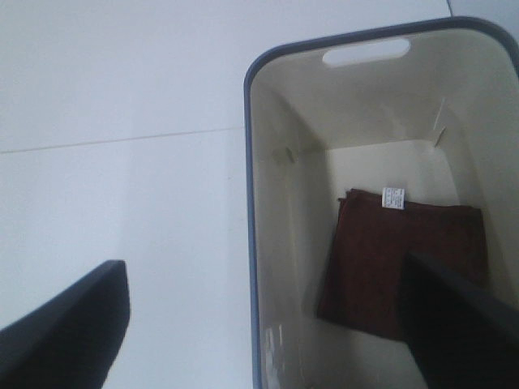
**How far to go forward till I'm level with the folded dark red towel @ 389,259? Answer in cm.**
32.2

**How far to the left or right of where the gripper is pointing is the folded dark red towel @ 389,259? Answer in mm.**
right by 164

